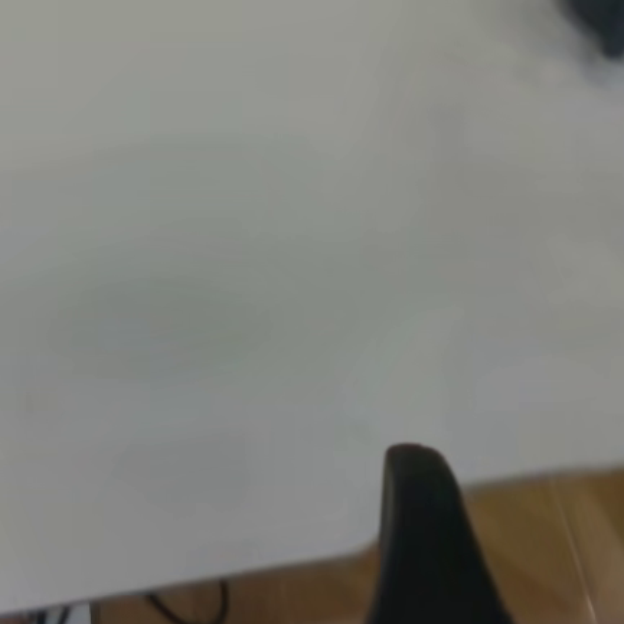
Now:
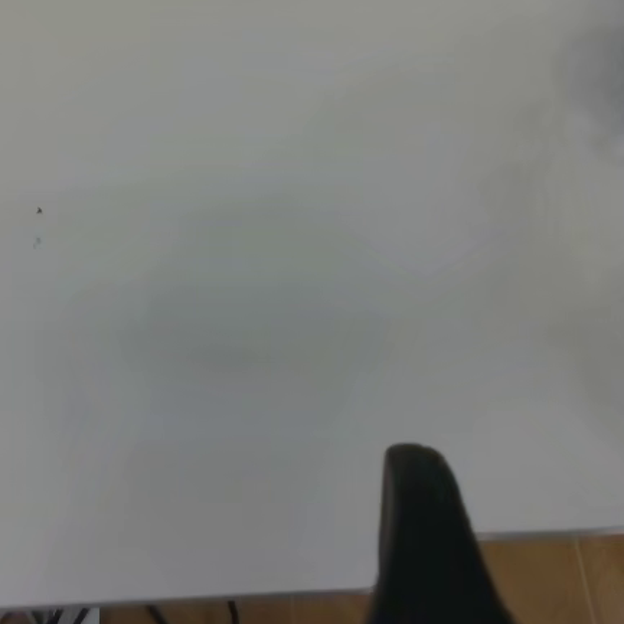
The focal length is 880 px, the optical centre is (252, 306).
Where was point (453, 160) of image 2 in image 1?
[378, 105]
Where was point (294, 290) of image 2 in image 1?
[235, 258]
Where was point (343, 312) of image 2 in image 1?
[287, 274]
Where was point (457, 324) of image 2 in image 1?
[402, 272]
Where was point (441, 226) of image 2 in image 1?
[375, 174]
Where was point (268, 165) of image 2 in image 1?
[192, 132]
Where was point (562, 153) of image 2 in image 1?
[487, 84]
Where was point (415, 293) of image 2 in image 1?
[357, 246]
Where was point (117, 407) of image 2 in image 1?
[69, 402]
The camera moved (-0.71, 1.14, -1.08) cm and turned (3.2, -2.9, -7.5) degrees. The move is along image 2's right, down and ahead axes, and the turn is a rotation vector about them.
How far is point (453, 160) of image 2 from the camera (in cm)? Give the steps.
In image 1: (378, 105)
Lens distortion: small
Without the rotation = (378, 105) rotated by (-3.2, 2.9, 7.5) degrees = (444, 175)
Shift in y = 175 − 160 = 15 px
Pixels from centre = 175 − 306 = -131 px
Depth = (focal length × move down − pixels from centre × move ahead) ÷ shift = (880 × 1.14 − (-131) × (-1.08)) ÷ 15 = (1003.2 − 141.48) ÷ 15 = 861.72 ÷ 15 = 57.4 cm
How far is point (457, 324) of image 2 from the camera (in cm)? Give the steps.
In image 1: (402, 272)
Lens distortion: small
Without the rotation = (402, 272) rotated by (-3.2, 2.9, 7.5) degrees = (448, 344)
Shift in y = 344 − 324 = 20 px
Pixels from centre = 344 − 306 = 38 px
Depth = (focal length × move down − pixels from centre × move ahead) ÷ shift = (880 × 1.14 − 38 × (-1.08)) ÷ 20 = (1003.2 − (-41.04)) ÷ 20 = 1044.24 ÷ 20 = 52.2 cm
